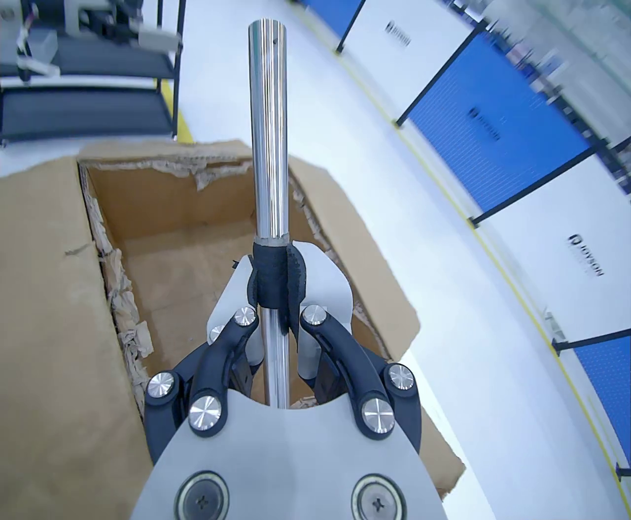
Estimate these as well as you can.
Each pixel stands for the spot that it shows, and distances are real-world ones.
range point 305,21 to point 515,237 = 399 centimetres
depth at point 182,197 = 31 centimetres
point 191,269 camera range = 36 centimetres
